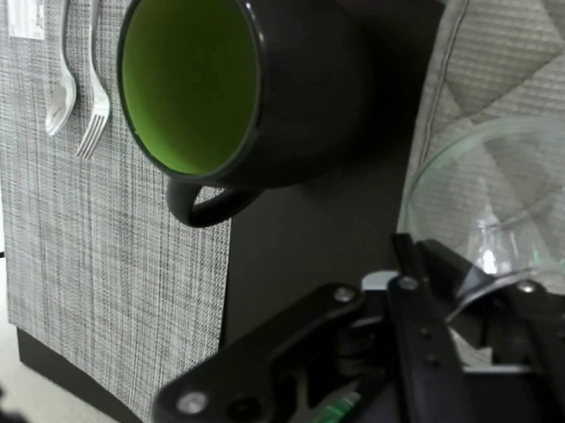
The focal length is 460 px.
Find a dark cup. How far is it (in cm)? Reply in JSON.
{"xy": [243, 62], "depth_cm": 24.6}
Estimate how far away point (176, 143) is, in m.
0.22
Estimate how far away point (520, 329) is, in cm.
10.3
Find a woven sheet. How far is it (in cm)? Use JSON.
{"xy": [118, 272], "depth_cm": 42.4}
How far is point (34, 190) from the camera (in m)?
0.47
